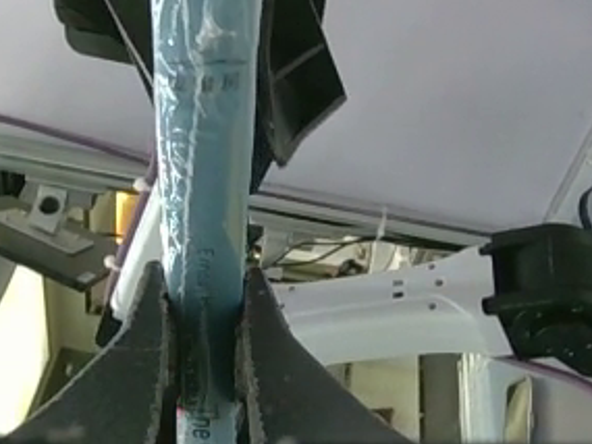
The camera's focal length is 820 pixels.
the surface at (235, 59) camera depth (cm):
8.1
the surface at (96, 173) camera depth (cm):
94.6
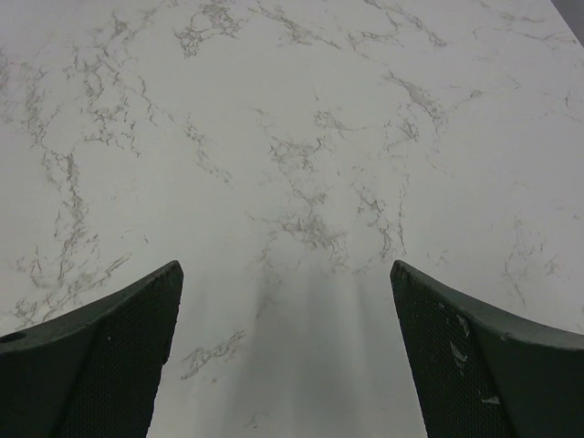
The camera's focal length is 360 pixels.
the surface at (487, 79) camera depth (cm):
30.7
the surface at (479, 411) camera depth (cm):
8.1
